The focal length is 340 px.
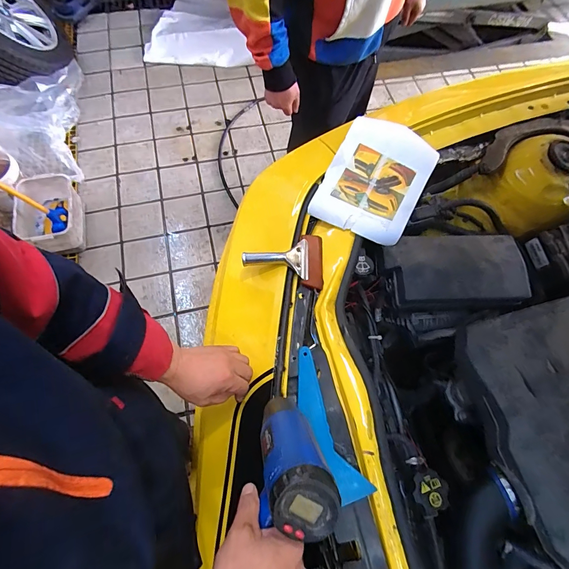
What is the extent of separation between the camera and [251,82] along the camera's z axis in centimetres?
217.3

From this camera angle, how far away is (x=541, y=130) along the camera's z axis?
31.62 inches

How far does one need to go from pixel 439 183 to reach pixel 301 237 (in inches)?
15.11

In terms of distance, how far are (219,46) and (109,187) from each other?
116.7 cm

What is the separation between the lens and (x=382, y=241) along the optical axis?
0.708m

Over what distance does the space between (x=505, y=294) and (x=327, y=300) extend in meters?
0.356

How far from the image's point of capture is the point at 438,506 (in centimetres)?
52.3

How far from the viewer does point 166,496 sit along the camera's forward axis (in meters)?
0.399

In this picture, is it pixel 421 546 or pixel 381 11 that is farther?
pixel 381 11

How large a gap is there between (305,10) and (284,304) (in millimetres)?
706

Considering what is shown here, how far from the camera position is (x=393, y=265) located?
692 mm

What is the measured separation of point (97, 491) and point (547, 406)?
66.4 cm

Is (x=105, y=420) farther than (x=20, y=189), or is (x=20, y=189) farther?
(x=20, y=189)

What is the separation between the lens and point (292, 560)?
329 mm

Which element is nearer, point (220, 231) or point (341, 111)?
point (341, 111)

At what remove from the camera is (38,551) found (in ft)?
0.633

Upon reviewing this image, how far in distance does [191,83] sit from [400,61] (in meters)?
1.402

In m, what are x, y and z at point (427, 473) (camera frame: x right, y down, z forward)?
(0.234, 0.308, 0.548)

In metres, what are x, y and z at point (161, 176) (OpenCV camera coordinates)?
(-0.698, -0.610, 1.896)

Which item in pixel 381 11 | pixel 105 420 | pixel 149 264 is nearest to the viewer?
pixel 105 420

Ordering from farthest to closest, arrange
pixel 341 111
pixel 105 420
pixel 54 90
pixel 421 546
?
pixel 54 90 > pixel 341 111 > pixel 421 546 > pixel 105 420

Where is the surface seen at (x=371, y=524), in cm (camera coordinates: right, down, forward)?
(13.9, 38.0, 53.2)

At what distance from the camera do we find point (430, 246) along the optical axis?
2.283ft
